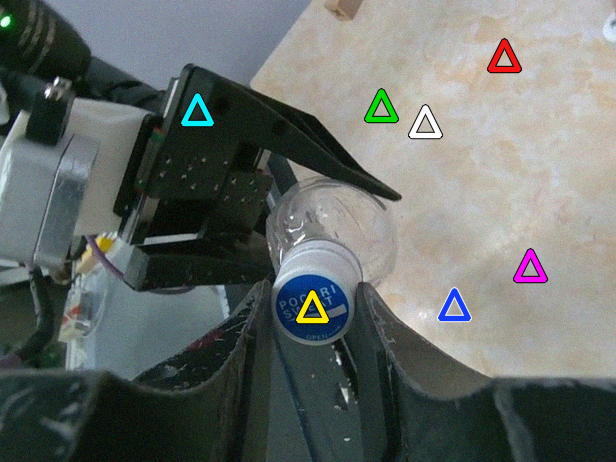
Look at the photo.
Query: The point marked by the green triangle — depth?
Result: 43.6 centimeters
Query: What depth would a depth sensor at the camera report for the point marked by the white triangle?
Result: 38.3 centimeters
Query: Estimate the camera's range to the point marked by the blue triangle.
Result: 30.7 centimeters
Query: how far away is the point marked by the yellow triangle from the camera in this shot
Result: 13.8 centimeters
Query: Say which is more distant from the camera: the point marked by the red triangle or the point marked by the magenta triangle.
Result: the point marked by the red triangle
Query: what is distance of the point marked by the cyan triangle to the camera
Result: 17.1 centimeters
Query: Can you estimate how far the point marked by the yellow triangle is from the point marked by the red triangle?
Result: 31.7 centimeters
